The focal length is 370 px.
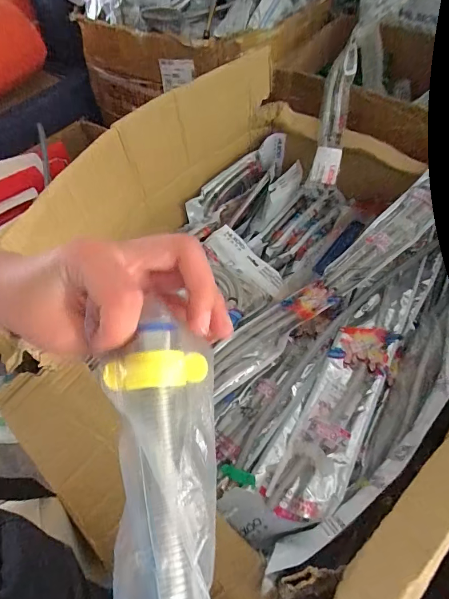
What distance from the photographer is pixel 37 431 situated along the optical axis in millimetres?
448

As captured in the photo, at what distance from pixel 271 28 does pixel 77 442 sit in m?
0.851

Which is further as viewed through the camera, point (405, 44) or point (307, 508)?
point (405, 44)

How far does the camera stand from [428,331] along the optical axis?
595mm

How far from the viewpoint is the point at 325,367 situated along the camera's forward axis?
0.554m

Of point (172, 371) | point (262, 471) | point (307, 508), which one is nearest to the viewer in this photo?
point (172, 371)

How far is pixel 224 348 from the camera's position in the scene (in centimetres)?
57.6

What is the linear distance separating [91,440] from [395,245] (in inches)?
21.14

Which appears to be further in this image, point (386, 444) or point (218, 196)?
point (218, 196)

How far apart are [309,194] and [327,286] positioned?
336 millimetres

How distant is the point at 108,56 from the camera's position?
2.829 feet

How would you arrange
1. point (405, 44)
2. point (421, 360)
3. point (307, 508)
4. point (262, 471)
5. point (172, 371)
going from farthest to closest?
point (405, 44) > point (421, 360) > point (262, 471) > point (307, 508) > point (172, 371)

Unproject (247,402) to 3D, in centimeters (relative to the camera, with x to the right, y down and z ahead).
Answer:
(3.3, 14.7, 52.8)

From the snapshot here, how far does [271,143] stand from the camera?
79.1 cm

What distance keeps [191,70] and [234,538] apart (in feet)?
2.688

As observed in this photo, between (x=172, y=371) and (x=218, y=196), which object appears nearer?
(x=172, y=371)

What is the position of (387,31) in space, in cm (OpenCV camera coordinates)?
(42.3, -69.4, 95.9)

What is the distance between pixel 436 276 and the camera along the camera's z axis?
0.657 m

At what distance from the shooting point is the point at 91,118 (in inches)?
38.63

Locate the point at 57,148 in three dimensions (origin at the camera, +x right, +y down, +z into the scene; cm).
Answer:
(-40.9, -37.1, 90.7)

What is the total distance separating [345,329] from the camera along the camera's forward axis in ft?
1.951

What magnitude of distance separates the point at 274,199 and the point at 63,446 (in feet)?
2.007

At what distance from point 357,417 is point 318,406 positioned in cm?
5.3
